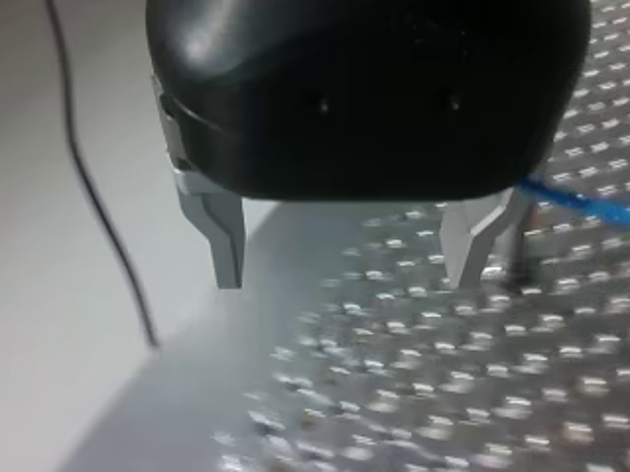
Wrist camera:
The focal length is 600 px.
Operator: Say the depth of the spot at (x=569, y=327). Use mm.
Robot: 230 mm
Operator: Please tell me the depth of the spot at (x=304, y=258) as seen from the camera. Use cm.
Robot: 27.0 cm
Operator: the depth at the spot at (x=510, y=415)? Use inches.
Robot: 8.2 in
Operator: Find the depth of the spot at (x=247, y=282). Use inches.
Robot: 10.4 in
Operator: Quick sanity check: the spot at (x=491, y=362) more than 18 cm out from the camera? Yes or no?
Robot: yes
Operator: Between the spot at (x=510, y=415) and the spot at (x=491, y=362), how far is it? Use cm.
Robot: 2.2 cm
